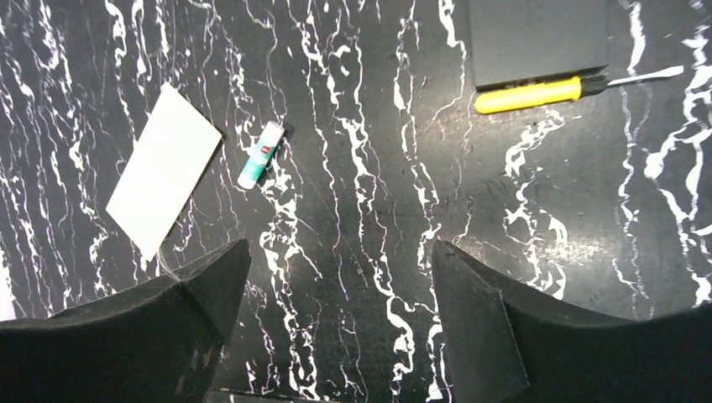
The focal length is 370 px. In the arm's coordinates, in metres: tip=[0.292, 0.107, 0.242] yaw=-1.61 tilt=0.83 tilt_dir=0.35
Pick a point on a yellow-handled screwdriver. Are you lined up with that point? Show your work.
Yellow-handled screwdriver: pixel (547, 92)
Spot straight below the gripper: (435, 195)
Gap right in the image ≈ 0.096 m
Gap up in the image ≈ 0.091 m
Image right, in the arm's axes = (cos(yaw), sin(yaw)) = (cos(-1.61), sin(-1.61)) = (-0.039, -0.999)
Image up, in the arm's axes = (-sin(yaw), cos(yaw)) = (0.999, -0.039)
Move = gap right * image right + gap up * image up = 0.096 * (-0.039, -0.999) + 0.091 * (0.999, -0.039) = (0.087, -0.099) m
New position = tip + move = (0.292, 0.107) + (0.087, -0.099) = (0.379, 0.008) m
Length of the move = sqrt(0.087^2 + (-0.099)^2) = 0.132 m
Lined up (within 0.02 m)? 0.132 >= 0.02, so no
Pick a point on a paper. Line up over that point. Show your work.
Paper: pixel (179, 138)
Spot straight below the gripper: (435, 195)
Gap right in the image ≈ -0.324 m
Gap up in the image ≈ 0.064 m
Image right, in the arm's axes = (cos(yaw), sin(yaw)) = (cos(-1.61), sin(-1.61)) = (-0.039, -0.999)
Image up, in the arm's axes = (-sin(yaw), cos(yaw)) = (0.999, -0.039)
Move = gap right * image right + gap up * image up = -0.324 * (-0.039, -0.999) + 0.064 * (0.999, -0.039) = (0.077, 0.321) m
New position = tip + move = (0.292, 0.107) + (0.077, 0.321) = (0.369, 0.428) m
Length of the move = sqrt(0.077^2 + 0.321^2) = 0.330 m
Already lined up (within 0.02 m)? 0.330 >= 0.02, so no
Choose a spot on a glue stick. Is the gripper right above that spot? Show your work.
Glue stick: pixel (273, 132)
Spot straight below the gripper: (435, 195)
Gap right in the image ≈ -0.173 m
Gap up in the image ≈ 0.066 m
Image right, in the arm's axes = (cos(yaw), sin(yaw)) = (cos(-1.61), sin(-1.61)) = (-0.039, -0.999)
Image up, in the arm's axes = (-sin(yaw), cos(yaw)) = (0.999, -0.039)
Move = gap right * image right + gap up * image up = -0.173 * (-0.039, -0.999) + 0.066 * (0.999, -0.039) = (0.073, 0.170) m
New position = tip + move = (0.292, 0.107) + (0.073, 0.170) = (0.365, 0.277) m
Length of the move = sqrt(0.073^2 + 0.170^2) = 0.185 m
Lined up (within 0.02 m)? 0.185 >= 0.02, so no
